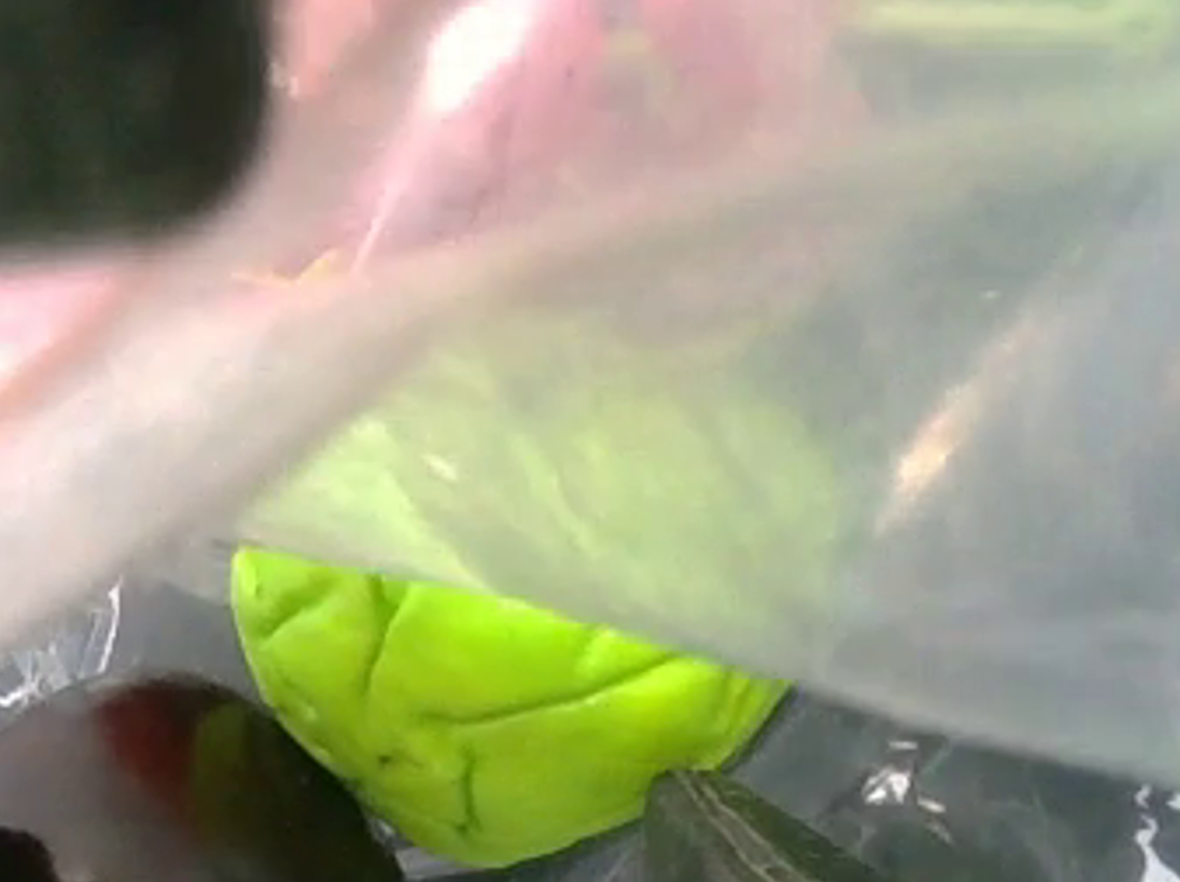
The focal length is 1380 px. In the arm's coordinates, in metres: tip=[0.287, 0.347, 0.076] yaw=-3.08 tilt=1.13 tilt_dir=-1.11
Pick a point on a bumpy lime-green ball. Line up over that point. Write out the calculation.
Bumpy lime-green ball: at (505, 729)
Spot straight below the gripper: (391, 790)
Gap right in the picture ≈ 0.014 m
Gap up in the picture ≈ 0.006 m
Picture right, in the arm's axes = (cos(yaw), sin(yaw)) = (cos(-3.08), sin(-3.08)) = (-0.998, -0.062)
Picture up, in the arm's axes = (-sin(yaw), cos(yaw)) = (0.062, -0.998)
Move = gap right · picture right + gap up · picture up = 0.014 · (-0.998, -0.062) + 0.006 · (0.062, -0.998) = (-0.014, -0.007) m
Target = tip + move = (0.287, 0.347) + (-0.014, -0.007) = (0.273, 0.340) m
Length of the move = √((-0.014)² + (-0.007)²) = 0.016 m
Lined up before the move (within 0.02 m)? 0.016 < 0.02, so yes
